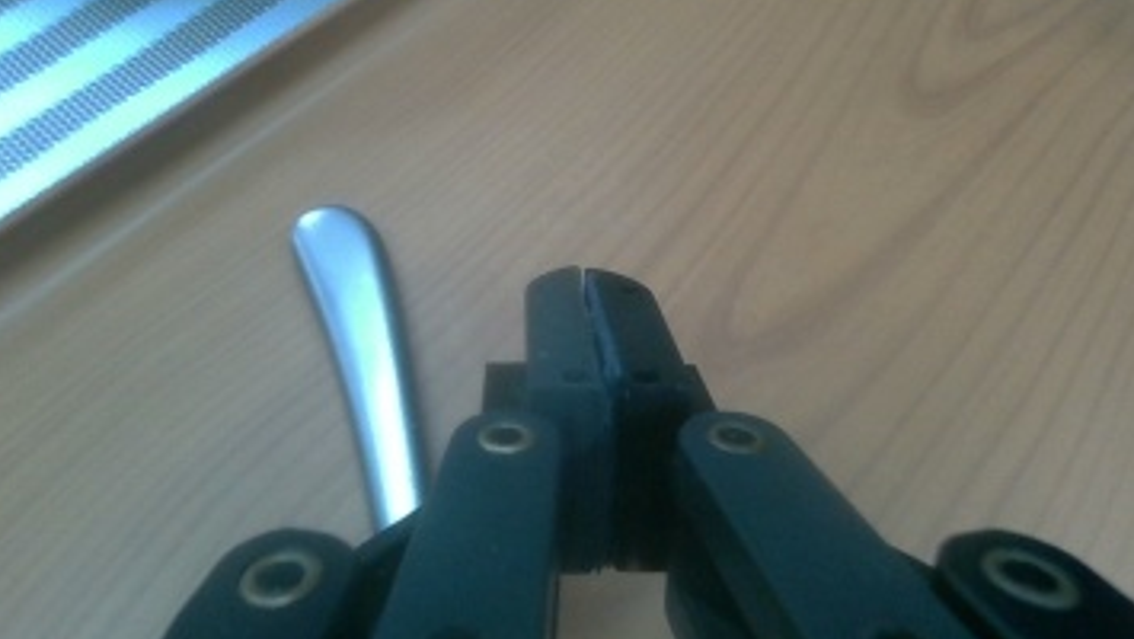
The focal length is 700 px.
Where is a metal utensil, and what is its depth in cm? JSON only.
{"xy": [337, 244], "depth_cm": 15.1}
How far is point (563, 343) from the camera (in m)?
0.085
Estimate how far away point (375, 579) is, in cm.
6.2
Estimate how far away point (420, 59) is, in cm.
17.8
